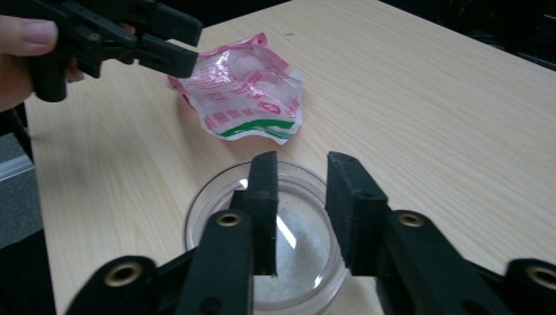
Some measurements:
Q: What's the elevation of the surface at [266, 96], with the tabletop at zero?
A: The surface at [266, 96] is 0.032m above the tabletop.
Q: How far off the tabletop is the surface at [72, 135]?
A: Relative to the tabletop, the height of the surface at [72, 135] is 0.000m.
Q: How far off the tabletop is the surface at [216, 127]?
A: Measured up from the tabletop, the surface at [216, 127] is at 0.051m.
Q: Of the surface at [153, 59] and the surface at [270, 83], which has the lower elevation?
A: Of the surface at [153, 59] and the surface at [270, 83], the surface at [270, 83] is lower.
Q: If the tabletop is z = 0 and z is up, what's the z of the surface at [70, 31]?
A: Relative to the tabletop, the height of the surface at [70, 31] is 0.143m.
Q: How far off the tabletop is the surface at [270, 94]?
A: The surface at [270, 94] is 0.032m above the tabletop.
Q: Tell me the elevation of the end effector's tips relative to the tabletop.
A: To bring its tips level with the tabletop, the hand must descend 0.134m.
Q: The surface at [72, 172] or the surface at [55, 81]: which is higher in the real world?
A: The one that's higher is the surface at [55, 81].
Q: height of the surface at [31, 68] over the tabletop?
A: The surface at [31, 68] is 0.101m above the tabletop.
